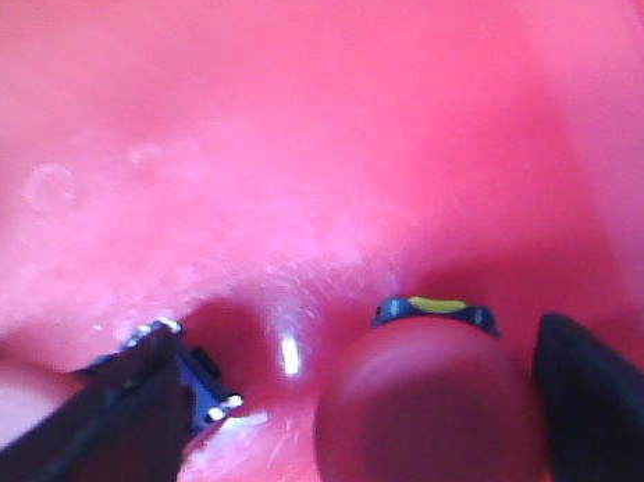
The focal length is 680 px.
[request] need distance point (127, 171) to point (298, 175)
A: 0.051 meters
B: 0.214 meters
C: 0.104 meters
[reply] A: 0.051 meters
[request] Taking depth into account, what's the distance between point (294, 278) and point (86, 450)?
A: 0.076 meters
B: 0.115 meters
[reply] B: 0.115 meters
[request] depth check: point (298, 175) vs point (86, 450), which is farther
A: point (86, 450)
B: point (298, 175)
[reply] B: point (298, 175)
[request] Depth reading at point (294, 278)?
A: 0.285 meters
B: 0.615 meters
C: 0.419 meters
D: 0.194 meters
[reply] D: 0.194 meters
[request] Camera-to-point (558, 446) range?
A: 0.050 meters
B: 0.073 meters
C: 0.106 meters
D: 0.034 meters
[reply] C: 0.106 meters
[request] the depth at point (449, 27)?
A: 0.403 meters
B: 0.189 meters
[reply] B: 0.189 meters
[request] Tell me the distance between point (109, 15) and point (449, 27).
A: 0.178 meters
B: 0.101 meters
[reply] B: 0.101 meters
[request] Is point (127, 171) less than 0.09 meters out from the lens?
A: No
B: Yes
[reply] A: No
